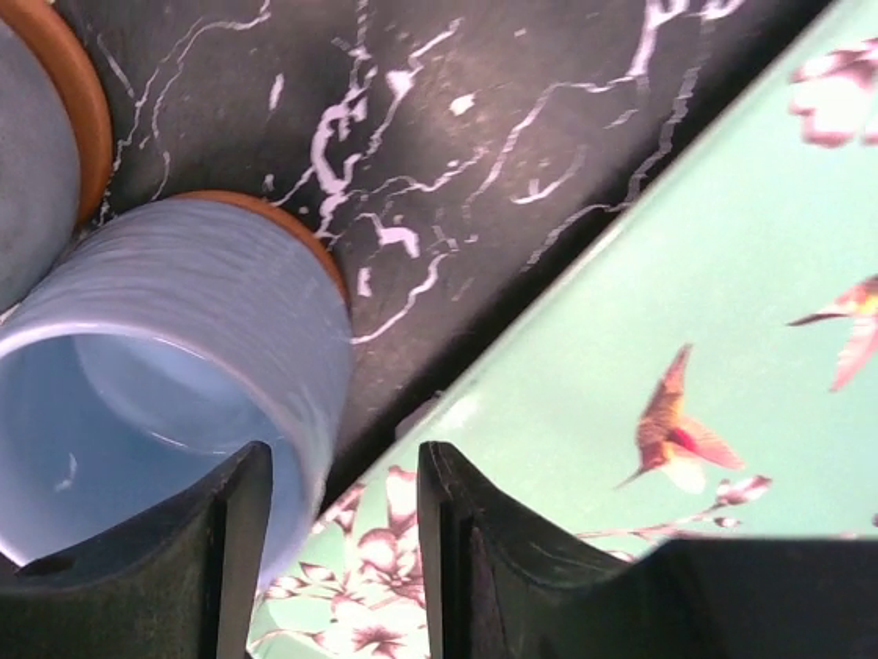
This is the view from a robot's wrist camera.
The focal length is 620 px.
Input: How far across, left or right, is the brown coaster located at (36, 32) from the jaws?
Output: 89 millimeters left
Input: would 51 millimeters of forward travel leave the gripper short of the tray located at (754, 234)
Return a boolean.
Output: True
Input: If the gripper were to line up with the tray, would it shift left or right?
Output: Right
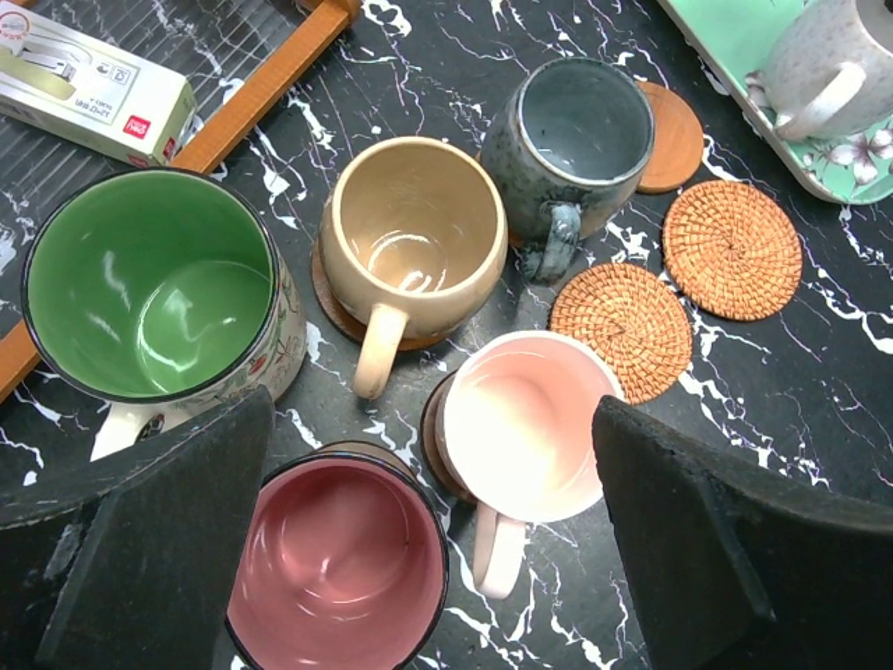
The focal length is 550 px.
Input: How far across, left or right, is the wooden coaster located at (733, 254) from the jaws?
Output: 212 millimeters right
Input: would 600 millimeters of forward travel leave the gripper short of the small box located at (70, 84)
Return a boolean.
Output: False
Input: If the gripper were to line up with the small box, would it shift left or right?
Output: Left
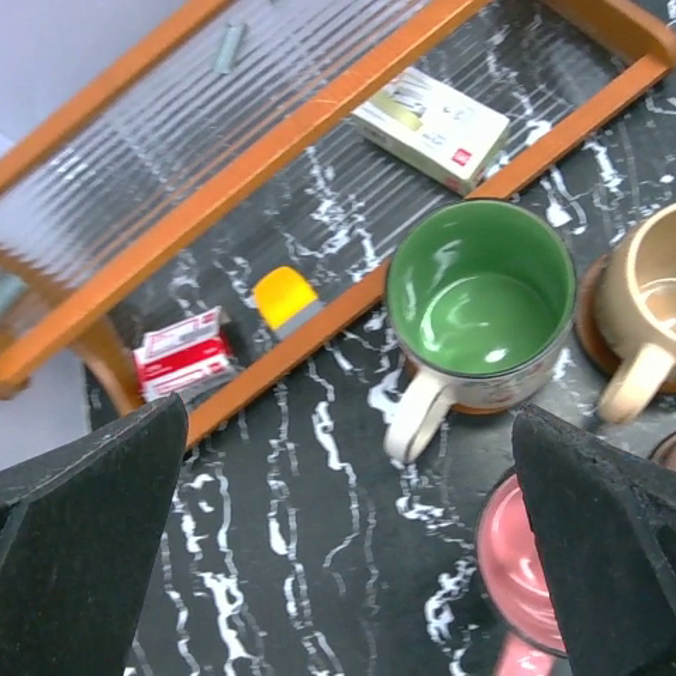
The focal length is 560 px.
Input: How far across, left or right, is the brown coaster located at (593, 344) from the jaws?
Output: 164 millimeters right
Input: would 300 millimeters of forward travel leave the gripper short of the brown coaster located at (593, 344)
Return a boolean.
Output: False
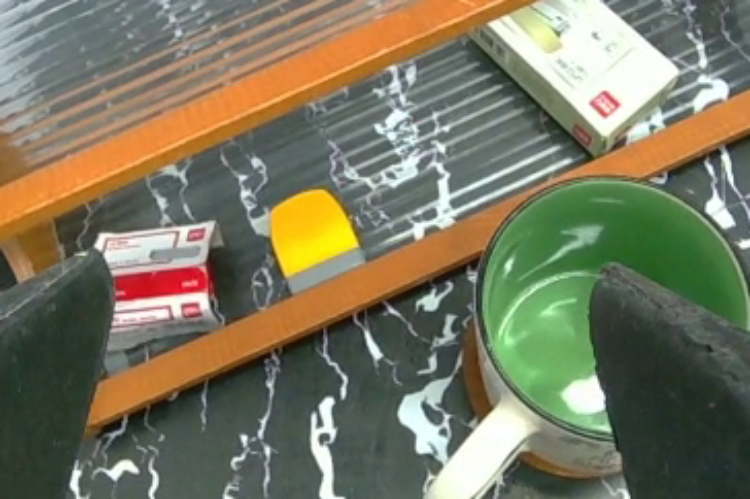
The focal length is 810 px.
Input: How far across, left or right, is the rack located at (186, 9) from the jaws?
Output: 73 millimeters left
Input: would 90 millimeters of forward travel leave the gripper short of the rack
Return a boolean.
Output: True
